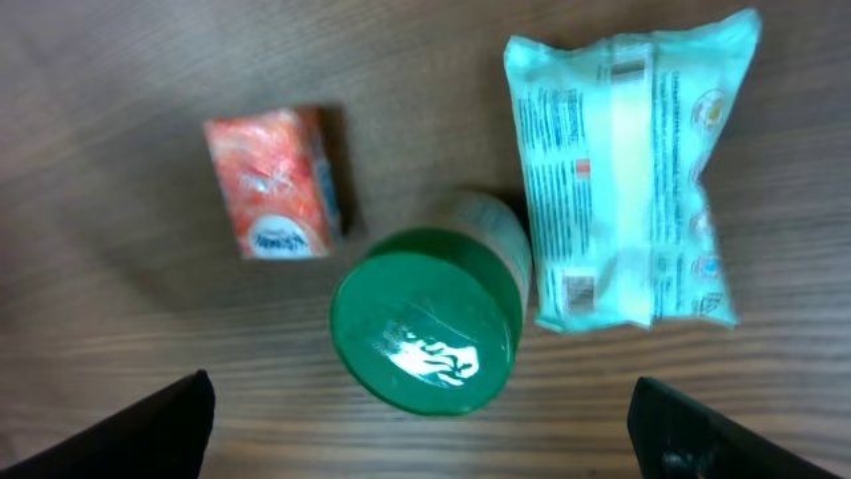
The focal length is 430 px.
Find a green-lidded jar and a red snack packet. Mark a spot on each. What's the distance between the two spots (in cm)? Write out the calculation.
Green-lidded jar: pixel (430, 300), depth: about 13.8 cm
Red snack packet: pixel (270, 161), depth: about 20.5 cm
Offset in the image plane: about 9.3 cm
Depth offset = 20.5 - 13.8 = 6.7 cm
Total distance = sqrt(offset in the image plane^2 + depth offset^2) = sqrt(9.3^2 + 6.7^2) = 11.5 cm
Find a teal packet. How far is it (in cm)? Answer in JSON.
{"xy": [621, 101], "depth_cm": 14.6}
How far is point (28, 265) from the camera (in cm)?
33.8
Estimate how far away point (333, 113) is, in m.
0.215
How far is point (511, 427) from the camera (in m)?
0.251
